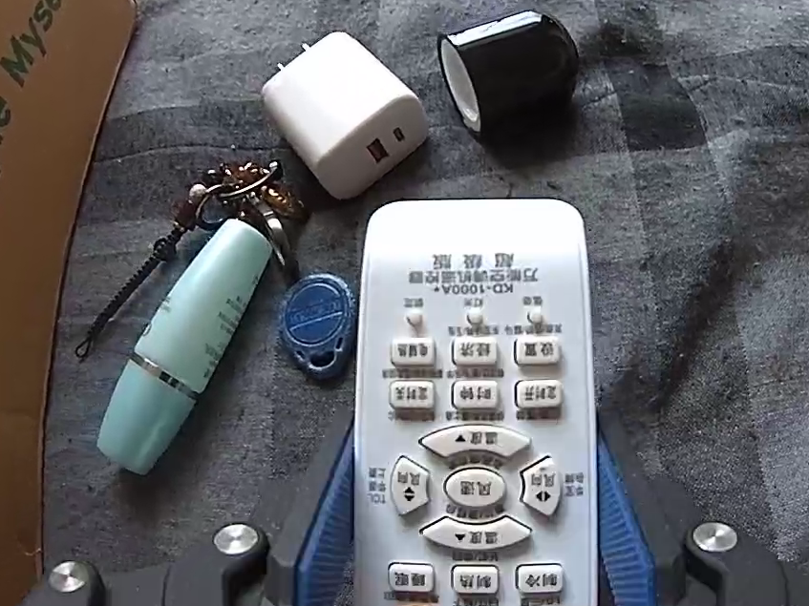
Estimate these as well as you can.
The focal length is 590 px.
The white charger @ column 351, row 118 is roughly 4 cm across.
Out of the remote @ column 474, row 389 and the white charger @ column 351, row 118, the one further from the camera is the white charger.
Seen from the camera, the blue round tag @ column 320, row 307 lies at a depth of 18 cm.
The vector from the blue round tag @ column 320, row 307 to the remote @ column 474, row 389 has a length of 8 cm.
